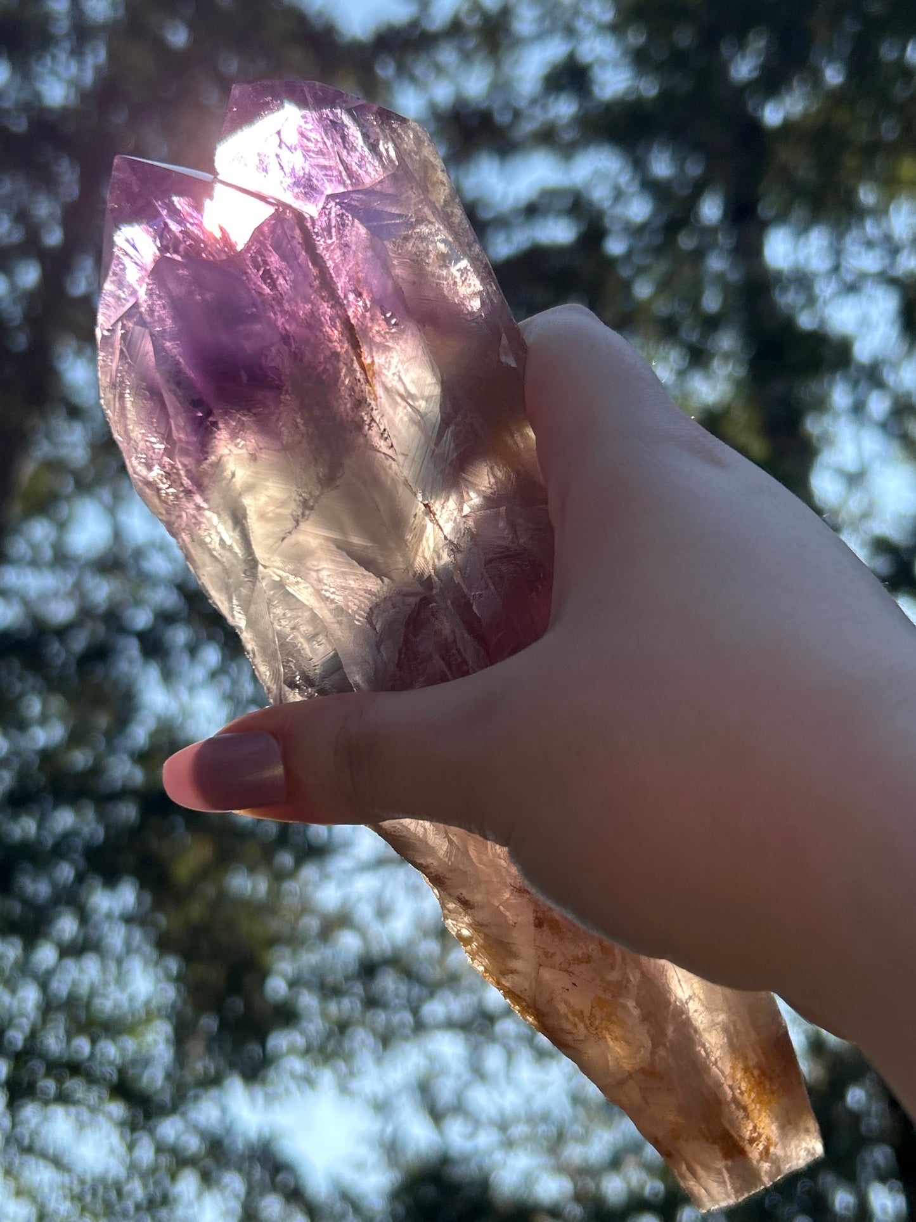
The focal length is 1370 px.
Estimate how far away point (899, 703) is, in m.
0.173
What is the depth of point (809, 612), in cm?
18.2
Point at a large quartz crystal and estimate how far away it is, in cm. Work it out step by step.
Position in the image: (397, 544)
Edge pixels: (234, 91), (722, 1203)
Apparent span = sqrt((722 - 234)^2 + (1203 - 91)^2) = 1214 px
Real span ≈ 19.0 cm
Depth = focal length * real span / apparent span = 1370 * 19.0 / 1214 = 21.4 cm
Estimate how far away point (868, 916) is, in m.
0.166
